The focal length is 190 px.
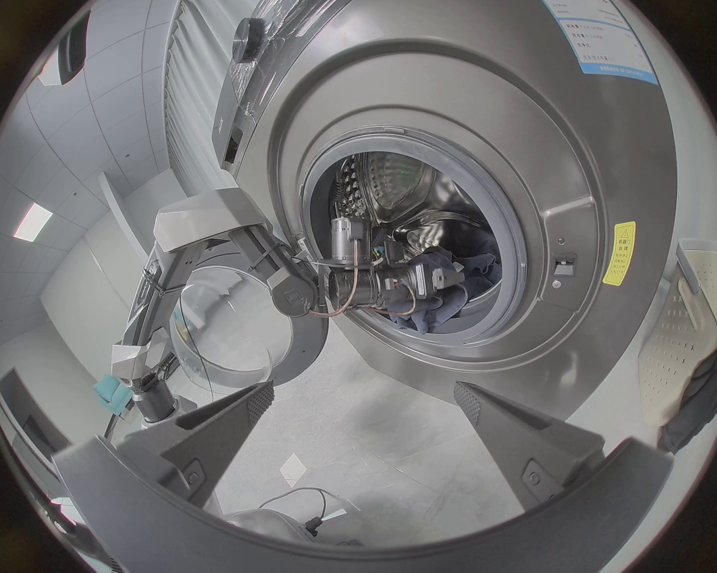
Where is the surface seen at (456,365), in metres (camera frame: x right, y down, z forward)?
(0.175, 0.142, 0.308)

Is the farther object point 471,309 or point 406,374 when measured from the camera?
point 406,374

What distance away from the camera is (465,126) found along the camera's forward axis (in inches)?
4.00

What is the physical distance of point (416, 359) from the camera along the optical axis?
379 mm

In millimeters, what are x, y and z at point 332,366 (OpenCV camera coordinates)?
(-110, 341, 786)

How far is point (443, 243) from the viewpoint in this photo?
50.3cm

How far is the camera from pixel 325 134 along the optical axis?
0.173 m

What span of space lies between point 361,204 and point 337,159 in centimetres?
39.8

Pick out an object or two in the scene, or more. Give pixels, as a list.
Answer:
- basket [672,336]

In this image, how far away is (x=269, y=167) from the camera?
25.0cm

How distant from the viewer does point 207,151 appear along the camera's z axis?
4.154 feet

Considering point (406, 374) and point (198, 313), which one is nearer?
point (198, 313)

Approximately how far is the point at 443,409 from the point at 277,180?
0.653 m

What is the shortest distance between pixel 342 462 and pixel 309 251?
0.593 meters

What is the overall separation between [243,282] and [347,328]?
0.960ft

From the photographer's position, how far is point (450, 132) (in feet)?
0.364

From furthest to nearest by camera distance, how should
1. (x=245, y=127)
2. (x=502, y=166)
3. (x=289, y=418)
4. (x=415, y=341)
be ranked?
1. (x=289, y=418)
2. (x=415, y=341)
3. (x=245, y=127)
4. (x=502, y=166)

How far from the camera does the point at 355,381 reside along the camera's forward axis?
67.2cm
